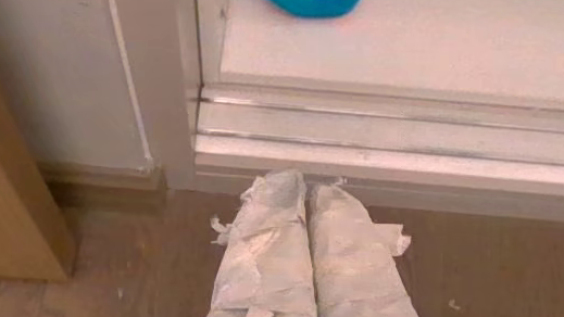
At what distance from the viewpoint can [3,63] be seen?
57.7cm

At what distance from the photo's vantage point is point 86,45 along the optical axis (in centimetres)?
56.4

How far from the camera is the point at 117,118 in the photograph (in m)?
0.65

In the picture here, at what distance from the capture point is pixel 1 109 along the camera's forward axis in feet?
1.65

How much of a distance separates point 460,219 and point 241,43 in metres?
0.31

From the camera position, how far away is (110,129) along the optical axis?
66.7 centimetres

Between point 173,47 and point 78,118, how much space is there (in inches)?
5.24

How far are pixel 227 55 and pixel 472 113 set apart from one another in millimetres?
269

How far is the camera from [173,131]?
2.242 ft

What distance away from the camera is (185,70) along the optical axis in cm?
61.8

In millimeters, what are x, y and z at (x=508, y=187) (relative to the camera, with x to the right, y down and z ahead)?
(233, 31, 751)

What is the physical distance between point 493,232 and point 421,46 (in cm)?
22.0

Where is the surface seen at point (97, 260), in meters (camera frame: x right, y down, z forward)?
(-0.197, 0.108, 0.736)

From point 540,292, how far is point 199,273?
1.179 ft

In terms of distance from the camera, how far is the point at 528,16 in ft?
2.73

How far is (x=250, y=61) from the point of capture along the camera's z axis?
782mm

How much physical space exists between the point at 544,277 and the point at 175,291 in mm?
391

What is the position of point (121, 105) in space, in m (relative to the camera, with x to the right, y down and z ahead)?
(-0.145, -0.047, 0.635)
